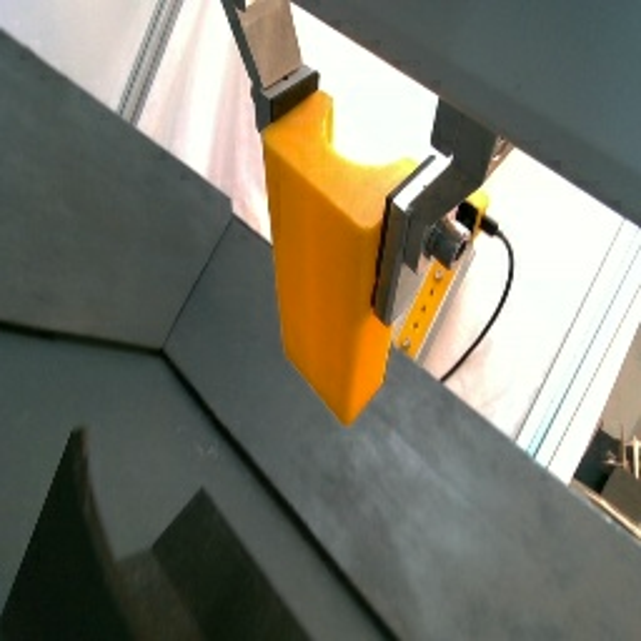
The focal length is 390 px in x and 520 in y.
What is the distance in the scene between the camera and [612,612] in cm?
32.0

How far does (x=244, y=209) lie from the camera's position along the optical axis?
0.75 metres

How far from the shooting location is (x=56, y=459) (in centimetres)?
25.5

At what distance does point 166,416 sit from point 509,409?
41.1cm

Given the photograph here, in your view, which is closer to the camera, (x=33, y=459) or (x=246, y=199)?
(x=33, y=459)

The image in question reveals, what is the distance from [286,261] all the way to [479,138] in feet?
0.26

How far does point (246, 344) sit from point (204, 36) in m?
0.63

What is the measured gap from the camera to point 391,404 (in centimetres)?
42.6

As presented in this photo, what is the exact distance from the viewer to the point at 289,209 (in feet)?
0.44

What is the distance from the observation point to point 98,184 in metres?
0.41

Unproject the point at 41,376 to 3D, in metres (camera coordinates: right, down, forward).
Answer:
(-0.216, 0.032, 0.309)

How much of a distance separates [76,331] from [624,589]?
518 millimetres

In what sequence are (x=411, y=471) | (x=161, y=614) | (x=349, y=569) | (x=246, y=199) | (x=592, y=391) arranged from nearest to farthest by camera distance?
(x=161, y=614) → (x=349, y=569) → (x=411, y=471) → (x=592, y=391) → (x=246, y=199)

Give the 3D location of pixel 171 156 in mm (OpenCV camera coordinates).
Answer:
(-188, -166, 519)

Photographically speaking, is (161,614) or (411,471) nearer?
(161,614)

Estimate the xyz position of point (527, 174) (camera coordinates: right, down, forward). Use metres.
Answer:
(0.293, -0.153, 0.532)

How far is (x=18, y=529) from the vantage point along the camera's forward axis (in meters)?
0.20

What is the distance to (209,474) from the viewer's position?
34.4 centimetres

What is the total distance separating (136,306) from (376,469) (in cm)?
29.1

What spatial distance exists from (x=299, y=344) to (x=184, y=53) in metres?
0.87

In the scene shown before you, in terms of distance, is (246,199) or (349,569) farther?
(246,199)

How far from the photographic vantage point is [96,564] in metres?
0.14

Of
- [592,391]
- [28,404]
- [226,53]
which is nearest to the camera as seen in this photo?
[28,404]
